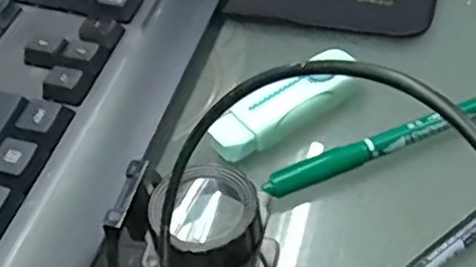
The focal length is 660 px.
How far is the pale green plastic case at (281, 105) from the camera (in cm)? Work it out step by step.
Edge pixels: (214, 149), (353, 57)
Actual span ≈ 8.0 cm
Span in pixels = √((353 − 214)² + (149 − 57)²) = 167 px
Distance from the camera = focal length × actual span ÷ span in pixels = 660 × 8.0 ÷ 167 = 31.6 cm
